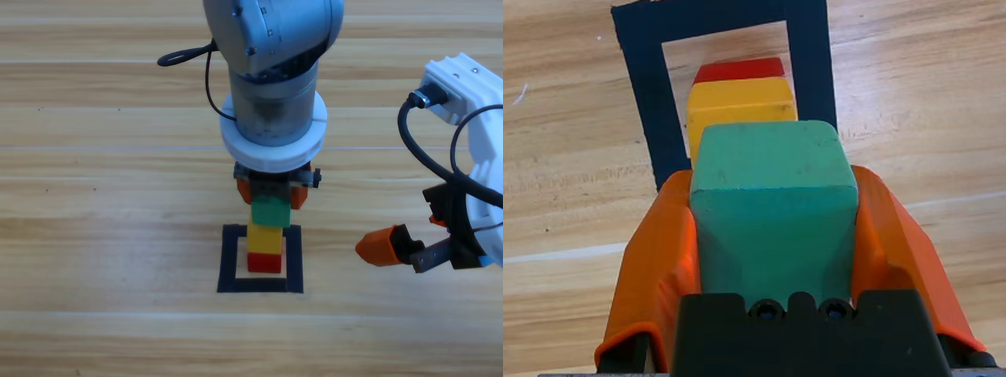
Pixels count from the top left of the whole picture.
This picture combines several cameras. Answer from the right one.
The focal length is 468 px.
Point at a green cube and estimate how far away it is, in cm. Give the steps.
Position in the image: (774, 195)
Opposite edges: (695, 216), (857, 212)
Size in pixels = √((857 − 695)² + (216 − 212)²) = 162 px
Real size ≈ 4.0 cm
Distance from the camera = focal length × real size ÷ size in pixels = 468 × 4.0 ÷ 162 = 11.6 cm
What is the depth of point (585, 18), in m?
0.227
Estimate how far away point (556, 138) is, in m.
0.251
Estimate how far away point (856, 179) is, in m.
0.126
